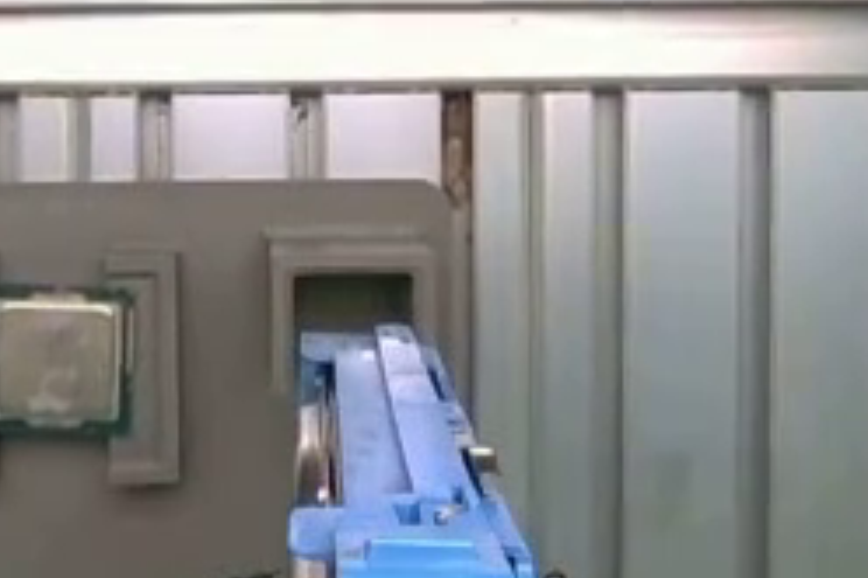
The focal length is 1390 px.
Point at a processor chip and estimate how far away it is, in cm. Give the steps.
Pixel: (54, 341)
Edges: (55, 433), (60, 293)
Size in the image = √((60 - 55)² + (433 - 293)²) = 140 px
Physical size ≈ 3.5 cm
Distance from the camera = focal length · physical size / size in the image = 1390 · 3.5 / 140 = 34.8 cm
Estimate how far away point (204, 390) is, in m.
0.355
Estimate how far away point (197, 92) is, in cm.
36.3
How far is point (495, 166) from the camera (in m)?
0.365
